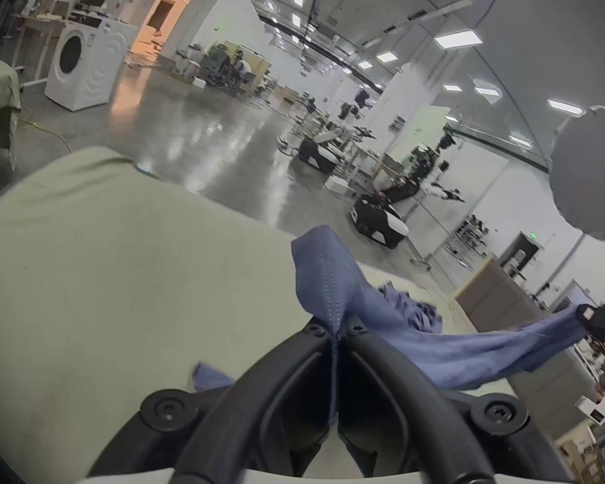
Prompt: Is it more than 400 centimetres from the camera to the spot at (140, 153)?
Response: No.

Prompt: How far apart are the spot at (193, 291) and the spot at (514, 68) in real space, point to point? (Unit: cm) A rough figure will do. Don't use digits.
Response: Seven hundred eighty-two centimetres.

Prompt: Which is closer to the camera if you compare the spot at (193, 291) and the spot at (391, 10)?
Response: The spot at (193, 291).

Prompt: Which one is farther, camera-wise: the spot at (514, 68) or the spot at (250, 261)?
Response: The spot at (514, 68).

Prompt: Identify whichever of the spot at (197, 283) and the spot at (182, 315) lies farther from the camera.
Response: The spot at (197, 283).

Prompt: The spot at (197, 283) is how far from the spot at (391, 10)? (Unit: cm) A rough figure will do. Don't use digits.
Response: Eight hundred sixty-nine centimetres.

